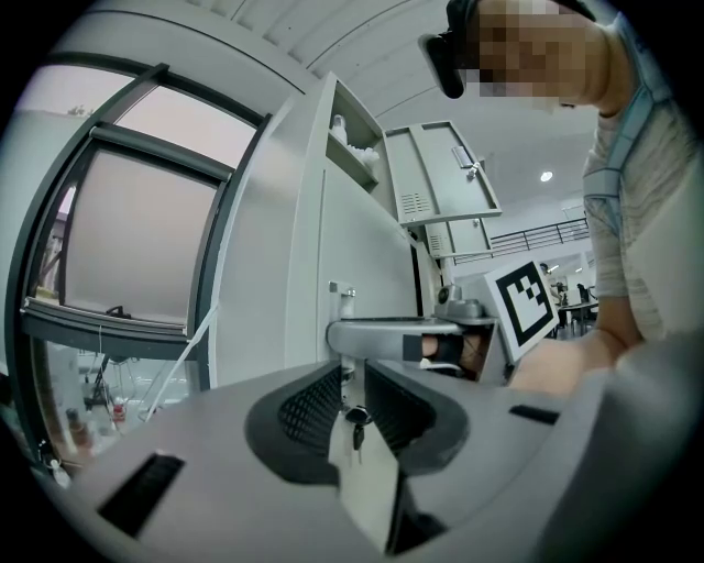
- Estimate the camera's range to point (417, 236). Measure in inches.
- 25.2 inches from the camera.
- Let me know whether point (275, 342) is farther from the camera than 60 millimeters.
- Yes.
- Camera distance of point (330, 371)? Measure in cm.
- It's roughly 8.6 centimeters from the lens.
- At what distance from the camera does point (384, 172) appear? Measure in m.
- Around 0.459 meters.
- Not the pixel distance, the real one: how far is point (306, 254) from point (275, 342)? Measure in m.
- I get 0.082 meters.
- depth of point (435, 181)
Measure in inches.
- It's about 14.9 inches away.
